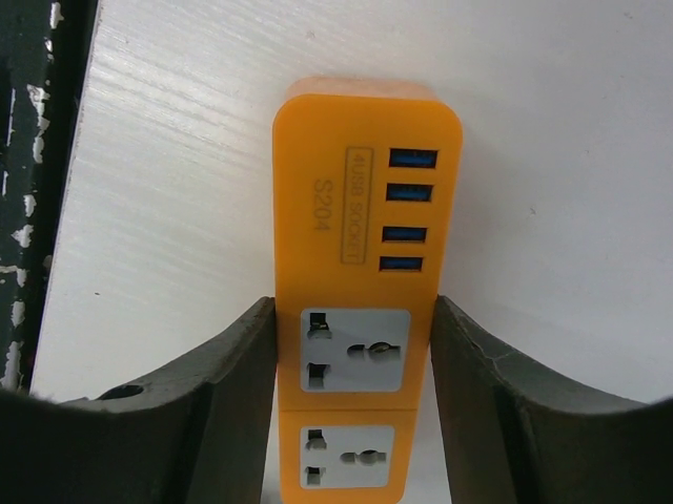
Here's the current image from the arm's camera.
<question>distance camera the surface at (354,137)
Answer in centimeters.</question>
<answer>10.7 centimeters.</answer>
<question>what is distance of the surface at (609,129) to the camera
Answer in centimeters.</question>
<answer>14.5 centimeters or so.</answer>
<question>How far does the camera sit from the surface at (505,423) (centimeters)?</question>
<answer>Around 6.6 centimeters.</answer>
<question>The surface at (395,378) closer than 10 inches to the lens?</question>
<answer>yep</answer>
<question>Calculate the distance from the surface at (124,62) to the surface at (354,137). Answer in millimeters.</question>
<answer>Approximately 80 millimeters.</answer>
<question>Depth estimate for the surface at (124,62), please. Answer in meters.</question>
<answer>Depth: 0.138 meters.</answer>
